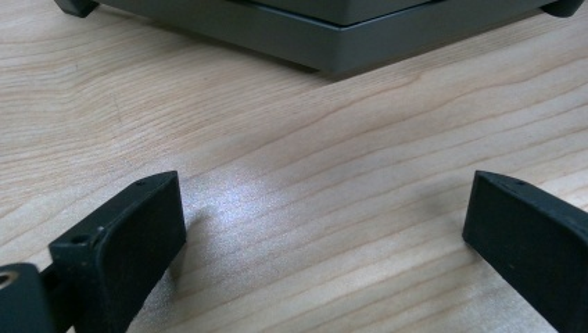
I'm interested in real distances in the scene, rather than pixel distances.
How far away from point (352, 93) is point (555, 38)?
10.6cm

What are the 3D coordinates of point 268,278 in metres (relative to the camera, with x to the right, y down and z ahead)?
(-0.008, 0.034, 0.092)

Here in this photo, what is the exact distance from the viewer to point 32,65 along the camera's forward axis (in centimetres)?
13.8

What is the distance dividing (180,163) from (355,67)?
0.08 m

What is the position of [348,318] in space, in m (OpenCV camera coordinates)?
(0.016, 0.044, 0.086)

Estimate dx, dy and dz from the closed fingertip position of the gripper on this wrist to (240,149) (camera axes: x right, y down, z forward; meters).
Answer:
(-0.030, -0.014, 0.001)

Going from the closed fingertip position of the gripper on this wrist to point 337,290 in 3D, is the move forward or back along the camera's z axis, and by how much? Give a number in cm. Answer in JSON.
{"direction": "back", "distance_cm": 2.3}

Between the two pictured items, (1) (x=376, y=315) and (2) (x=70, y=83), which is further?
(2) (x=70, y=83)

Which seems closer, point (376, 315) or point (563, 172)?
point (376, 315)

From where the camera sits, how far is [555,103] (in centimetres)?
12.4

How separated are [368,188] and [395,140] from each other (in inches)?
0.93

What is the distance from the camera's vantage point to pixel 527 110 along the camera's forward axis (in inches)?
4.83

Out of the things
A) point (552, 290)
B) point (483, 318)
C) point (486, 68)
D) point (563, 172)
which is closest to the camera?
point (552, 290)

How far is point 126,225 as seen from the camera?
0.06 meters

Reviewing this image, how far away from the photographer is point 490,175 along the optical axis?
0.254ft

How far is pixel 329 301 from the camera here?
8.9 cm

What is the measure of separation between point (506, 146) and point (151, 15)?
0.530 feet

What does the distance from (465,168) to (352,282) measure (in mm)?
60

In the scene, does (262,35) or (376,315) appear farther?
(262,35)

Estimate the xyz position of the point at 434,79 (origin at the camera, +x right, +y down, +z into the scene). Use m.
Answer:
(0.062, -0.038, 0.131)

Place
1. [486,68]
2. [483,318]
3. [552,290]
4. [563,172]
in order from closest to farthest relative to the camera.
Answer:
[552,290] → [483,318] → [563,172] → [486,68]

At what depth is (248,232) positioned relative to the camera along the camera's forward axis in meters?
0.10

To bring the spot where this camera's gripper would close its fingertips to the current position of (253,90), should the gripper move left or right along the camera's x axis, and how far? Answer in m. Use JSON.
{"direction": "left", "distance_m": 0.027}

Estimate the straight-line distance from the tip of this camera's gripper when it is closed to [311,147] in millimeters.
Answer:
15

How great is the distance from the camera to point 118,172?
11.0 centimetres

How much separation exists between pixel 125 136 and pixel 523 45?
7.18 inches

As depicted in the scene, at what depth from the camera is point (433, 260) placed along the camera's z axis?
94 mm
